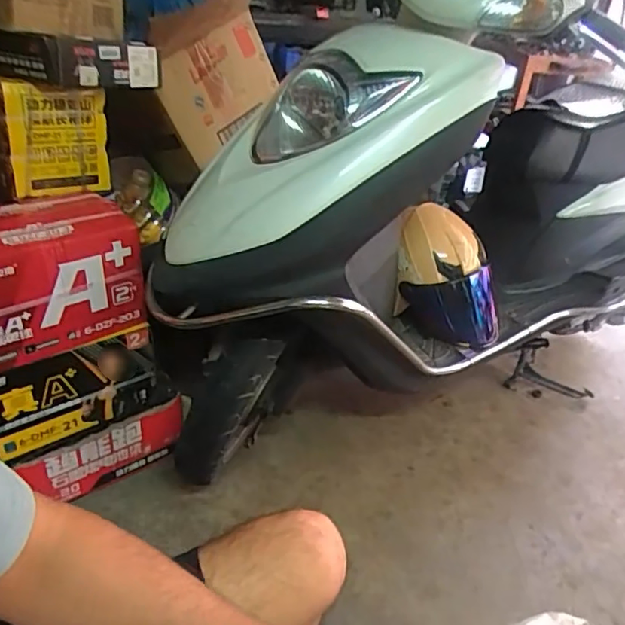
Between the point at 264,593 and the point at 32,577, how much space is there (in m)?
0.229

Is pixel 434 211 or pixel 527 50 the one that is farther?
pixel 527 50

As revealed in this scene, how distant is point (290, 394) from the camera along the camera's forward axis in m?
1.145

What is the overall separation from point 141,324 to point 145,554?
733mm

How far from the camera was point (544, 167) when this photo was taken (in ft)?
4.357

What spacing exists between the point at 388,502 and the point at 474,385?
564mm

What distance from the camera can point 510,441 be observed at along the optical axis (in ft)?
4.814

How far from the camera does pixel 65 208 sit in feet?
3.329

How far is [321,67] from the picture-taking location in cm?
96.6

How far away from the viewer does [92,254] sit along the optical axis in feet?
3.101

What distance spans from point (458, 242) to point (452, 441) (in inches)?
21.09

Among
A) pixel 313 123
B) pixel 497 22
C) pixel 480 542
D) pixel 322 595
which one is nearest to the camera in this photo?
pixel 322 595

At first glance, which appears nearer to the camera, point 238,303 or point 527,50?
point 238,303

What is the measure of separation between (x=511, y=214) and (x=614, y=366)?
827 mm

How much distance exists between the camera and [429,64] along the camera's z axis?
902 mm

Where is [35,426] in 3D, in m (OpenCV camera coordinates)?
(-0.532, 0.219, 1.028)

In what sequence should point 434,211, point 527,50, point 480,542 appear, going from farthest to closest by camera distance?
point 527,50, point 434,211, point 480,542

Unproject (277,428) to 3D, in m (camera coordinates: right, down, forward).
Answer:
(-0.094, 0.311, 1.444)

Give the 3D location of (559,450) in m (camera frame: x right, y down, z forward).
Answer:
(0.657, 0.370, 1.464)

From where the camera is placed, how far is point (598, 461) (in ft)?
4.805

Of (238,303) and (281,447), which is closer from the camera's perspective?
(238,303)

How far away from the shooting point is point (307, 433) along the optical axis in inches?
56.41

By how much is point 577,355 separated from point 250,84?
1.360 m
